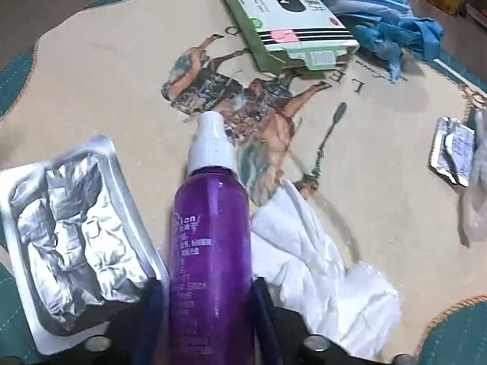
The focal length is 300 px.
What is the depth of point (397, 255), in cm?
13.1
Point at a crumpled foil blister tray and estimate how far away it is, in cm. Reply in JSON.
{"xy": [73, 227], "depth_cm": 13.0}
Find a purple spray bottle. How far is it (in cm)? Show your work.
Position in the image: (212, 247)
Edge pixels: (169, 255), (251, 256)
Size in pixels = √((251 - 169)² + (256 - 255)²) = 82 px
True size ≈ 3.2 cm
Depth = focal length × true size / size in pixels = 300 × 3.2 / 82 = 11.7 cm
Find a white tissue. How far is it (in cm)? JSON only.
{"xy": [319, 266], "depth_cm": 12.5}
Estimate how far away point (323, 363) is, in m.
0.07
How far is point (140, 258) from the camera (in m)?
0.13
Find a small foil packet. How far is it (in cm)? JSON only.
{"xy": [452, 150], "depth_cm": 14.8}
